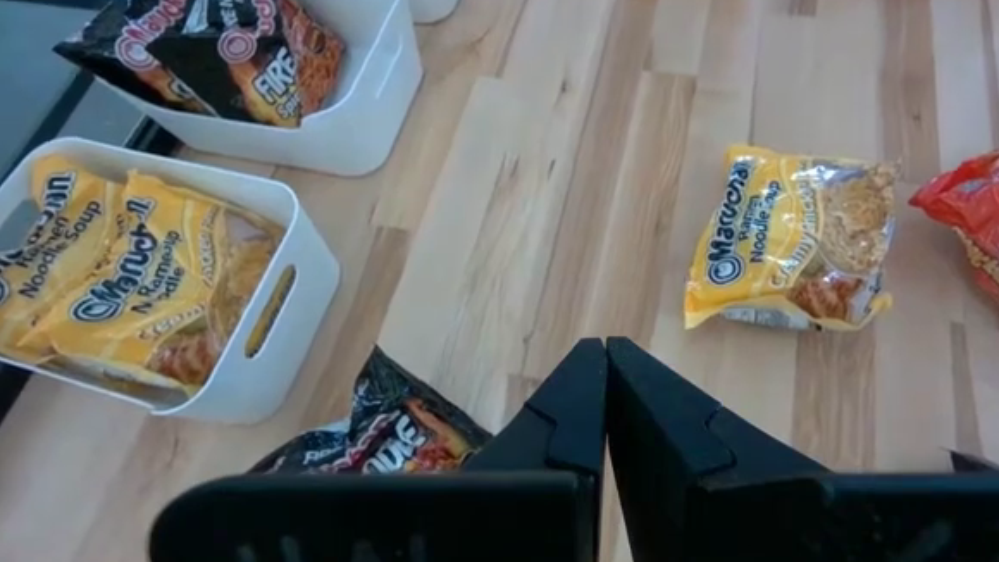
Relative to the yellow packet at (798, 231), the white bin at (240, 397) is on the left in the image.
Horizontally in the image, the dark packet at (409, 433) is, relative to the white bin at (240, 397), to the right.
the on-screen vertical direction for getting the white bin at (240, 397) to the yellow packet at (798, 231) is up
